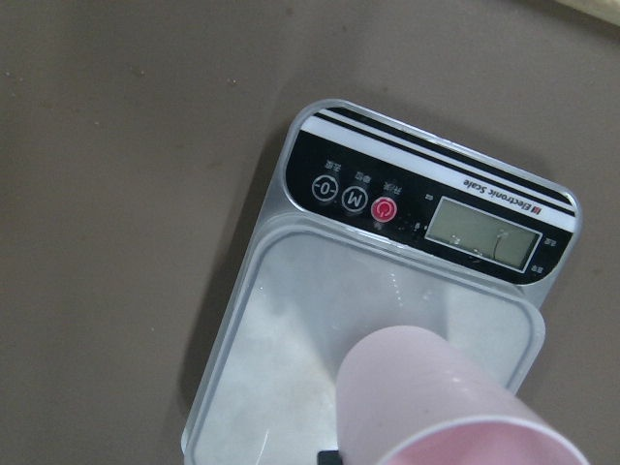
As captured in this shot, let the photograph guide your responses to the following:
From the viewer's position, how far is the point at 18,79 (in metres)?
0.203

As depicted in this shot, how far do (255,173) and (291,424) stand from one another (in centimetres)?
12.2

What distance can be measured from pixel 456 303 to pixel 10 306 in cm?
22.4

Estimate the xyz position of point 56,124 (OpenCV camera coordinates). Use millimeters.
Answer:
(-118, -52, 209)

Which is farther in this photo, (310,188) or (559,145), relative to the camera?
(559,145)

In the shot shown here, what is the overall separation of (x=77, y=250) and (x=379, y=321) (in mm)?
153

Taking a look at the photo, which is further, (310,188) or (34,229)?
(34,229)

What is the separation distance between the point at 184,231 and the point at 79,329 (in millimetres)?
79

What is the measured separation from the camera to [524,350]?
215 mm

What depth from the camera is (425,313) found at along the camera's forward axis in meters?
0.205

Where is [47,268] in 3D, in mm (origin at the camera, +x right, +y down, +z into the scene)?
(-133, 17, 228)

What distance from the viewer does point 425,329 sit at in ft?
0.670

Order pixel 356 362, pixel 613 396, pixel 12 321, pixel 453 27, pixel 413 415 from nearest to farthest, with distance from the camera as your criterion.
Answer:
pixel 413 415 → pixel 356 362 → pixel 453 27 → pixel 12 321 → pixel 613 396

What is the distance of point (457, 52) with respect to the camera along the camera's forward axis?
211 mm

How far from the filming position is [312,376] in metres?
0.210

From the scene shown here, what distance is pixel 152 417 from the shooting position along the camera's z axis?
25.5 centimetres

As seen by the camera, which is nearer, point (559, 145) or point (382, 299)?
point (382, 299)

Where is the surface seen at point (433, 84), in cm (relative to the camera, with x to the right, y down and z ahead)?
(5.8, -7.1, 21.4)

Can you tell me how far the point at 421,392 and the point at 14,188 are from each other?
0.674 ft

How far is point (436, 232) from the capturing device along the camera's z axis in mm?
212

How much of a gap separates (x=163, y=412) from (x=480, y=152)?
22.2 cm

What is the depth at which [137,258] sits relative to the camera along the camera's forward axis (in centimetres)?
22.9

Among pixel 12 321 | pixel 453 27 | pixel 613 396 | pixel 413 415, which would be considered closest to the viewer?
pixel 413 415
